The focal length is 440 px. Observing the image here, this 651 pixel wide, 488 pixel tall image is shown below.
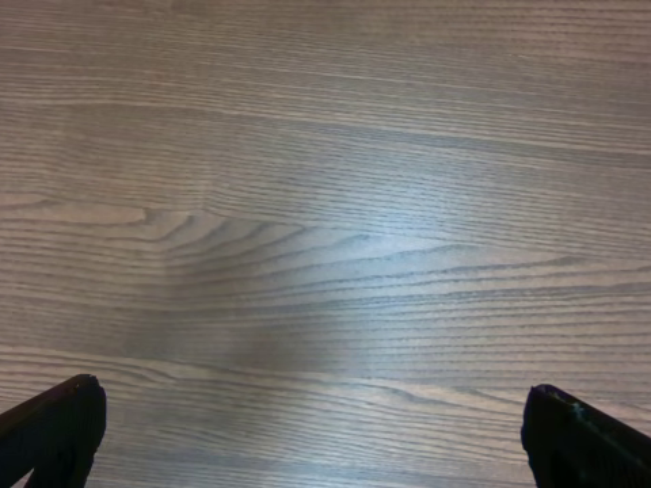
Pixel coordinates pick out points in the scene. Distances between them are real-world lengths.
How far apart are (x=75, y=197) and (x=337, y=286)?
23.1 centimetres

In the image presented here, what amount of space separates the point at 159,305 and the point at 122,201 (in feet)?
0.304

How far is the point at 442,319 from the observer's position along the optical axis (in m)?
0.372

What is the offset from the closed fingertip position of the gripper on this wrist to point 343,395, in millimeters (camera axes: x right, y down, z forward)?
(18, 91, 268)

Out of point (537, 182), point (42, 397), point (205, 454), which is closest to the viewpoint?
point (42, 397)

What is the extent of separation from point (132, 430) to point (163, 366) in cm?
5.7

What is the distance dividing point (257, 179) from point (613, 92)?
0.325m

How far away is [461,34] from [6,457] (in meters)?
0.425

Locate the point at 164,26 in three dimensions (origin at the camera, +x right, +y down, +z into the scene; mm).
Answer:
(-139, -188, 376)

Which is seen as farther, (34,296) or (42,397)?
(34,296)

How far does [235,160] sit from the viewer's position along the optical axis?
14.62 inches

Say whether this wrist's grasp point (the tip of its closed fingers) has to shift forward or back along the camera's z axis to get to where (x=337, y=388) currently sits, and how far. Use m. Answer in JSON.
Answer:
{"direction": "forward", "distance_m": 0.268}

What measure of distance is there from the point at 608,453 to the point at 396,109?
34.7 centimetres

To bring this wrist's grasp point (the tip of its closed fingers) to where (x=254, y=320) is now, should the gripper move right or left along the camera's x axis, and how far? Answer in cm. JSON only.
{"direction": "left", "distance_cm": 5.6}

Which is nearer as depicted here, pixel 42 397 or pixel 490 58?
pixel 42 397

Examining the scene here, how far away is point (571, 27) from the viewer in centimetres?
39.5

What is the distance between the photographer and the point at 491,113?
0.386m

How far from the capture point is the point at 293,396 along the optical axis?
0.361m

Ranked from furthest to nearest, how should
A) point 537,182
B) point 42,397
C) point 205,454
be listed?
point 537,182, point 205,454, point 42,397

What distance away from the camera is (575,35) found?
39.5 centimetres

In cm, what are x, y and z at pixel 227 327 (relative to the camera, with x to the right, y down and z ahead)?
(-8.1, 6.9, 36.2)

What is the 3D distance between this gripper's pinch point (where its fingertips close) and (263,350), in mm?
277

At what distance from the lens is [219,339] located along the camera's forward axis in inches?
14.20

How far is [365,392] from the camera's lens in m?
0.364

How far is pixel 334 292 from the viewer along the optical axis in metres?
0.368

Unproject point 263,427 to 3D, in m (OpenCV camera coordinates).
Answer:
(-0.051, 0.150, 0.358)

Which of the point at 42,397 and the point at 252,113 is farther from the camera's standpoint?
the point at 252,113
